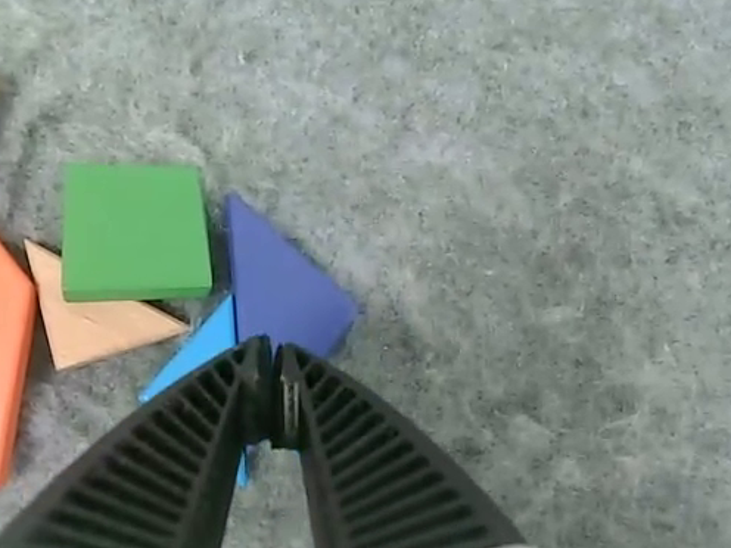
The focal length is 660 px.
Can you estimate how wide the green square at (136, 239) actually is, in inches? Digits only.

1.3

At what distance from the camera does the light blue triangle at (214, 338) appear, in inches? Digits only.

6.6

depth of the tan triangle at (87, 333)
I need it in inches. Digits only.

6.5

